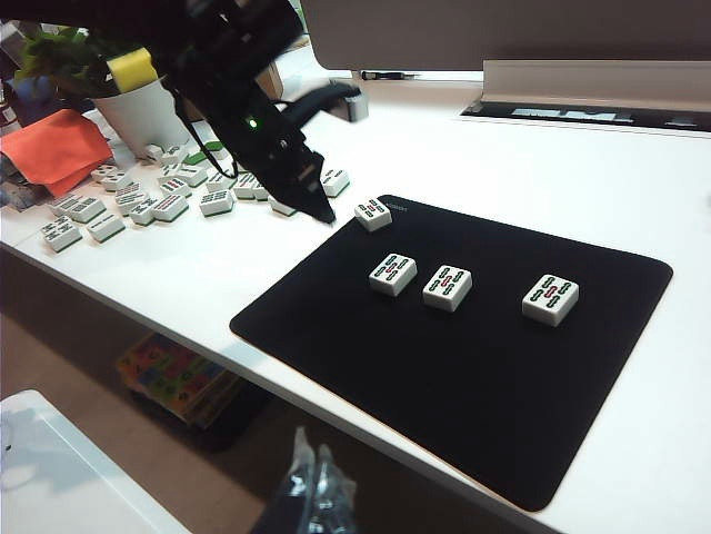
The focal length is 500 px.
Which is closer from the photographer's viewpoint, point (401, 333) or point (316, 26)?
point (401, 333)

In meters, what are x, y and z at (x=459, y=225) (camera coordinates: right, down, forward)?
(0.118, -0.048, 0.609)

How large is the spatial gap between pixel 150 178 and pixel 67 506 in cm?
62.2

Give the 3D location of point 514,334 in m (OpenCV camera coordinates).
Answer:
(0.139, 0.063, 0.460)

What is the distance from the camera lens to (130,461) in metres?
1.34

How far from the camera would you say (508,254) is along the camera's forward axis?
548mm

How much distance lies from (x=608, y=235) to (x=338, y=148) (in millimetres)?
467

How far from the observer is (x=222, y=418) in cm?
129.7

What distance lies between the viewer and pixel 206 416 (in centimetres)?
125.6

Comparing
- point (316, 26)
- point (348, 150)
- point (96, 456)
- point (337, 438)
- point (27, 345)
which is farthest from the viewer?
point (27, 345)

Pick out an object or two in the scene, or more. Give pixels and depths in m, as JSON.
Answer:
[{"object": "plant", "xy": [133, 111], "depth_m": 0.921}]

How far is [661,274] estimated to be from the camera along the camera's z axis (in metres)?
0.48

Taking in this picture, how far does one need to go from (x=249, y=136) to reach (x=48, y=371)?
5.392 feet

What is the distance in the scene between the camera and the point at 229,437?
132.1 cm

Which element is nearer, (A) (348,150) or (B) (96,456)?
(B) (96,456)

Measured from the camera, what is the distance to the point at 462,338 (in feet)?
1.54

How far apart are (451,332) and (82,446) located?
0.36m

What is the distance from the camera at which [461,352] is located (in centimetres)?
45.7
